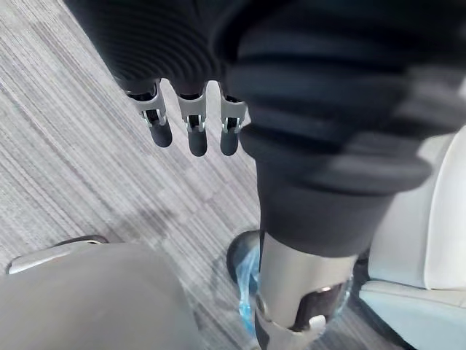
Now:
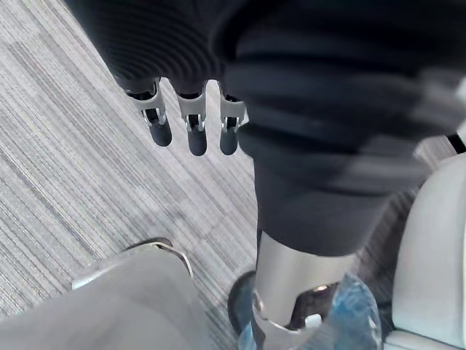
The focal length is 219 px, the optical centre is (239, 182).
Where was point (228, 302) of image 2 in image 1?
[227, 256]
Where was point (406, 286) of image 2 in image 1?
[380, 244]
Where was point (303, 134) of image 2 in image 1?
on the gripper
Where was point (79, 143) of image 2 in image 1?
[95, 116]
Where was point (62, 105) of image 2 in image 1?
[80, 81]
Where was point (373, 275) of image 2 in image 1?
hidden
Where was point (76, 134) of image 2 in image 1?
[93, 108]
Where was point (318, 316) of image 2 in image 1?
on the gripper
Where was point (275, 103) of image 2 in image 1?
on the gripper
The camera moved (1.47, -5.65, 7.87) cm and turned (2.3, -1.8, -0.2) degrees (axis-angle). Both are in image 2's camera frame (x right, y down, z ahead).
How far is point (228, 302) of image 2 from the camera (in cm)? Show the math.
Match in image 1: (227, 256)
Lens distortion: small
Corrected for the turn = (227, 256) rotated by (-2.3, 1.8, 0.2) degrees = (233, 266)
Disparity in y = 266 - 302 = -36 px
Pixels from centre = 266 - 182 = 84 px
Depth = (focal length * move down - pixels from centre * move ahead) / disparity = (219 * (-5.65) - 84 * 7.87) / (-36) = (-1237.35 - 661.08) / (-36) = -1898.43 / (-36) = 52.7 cm
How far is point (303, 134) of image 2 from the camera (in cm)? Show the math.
Match in image 1: it moves with the camera, so can't triangulate
Depth by eye ~ 5.4 cm
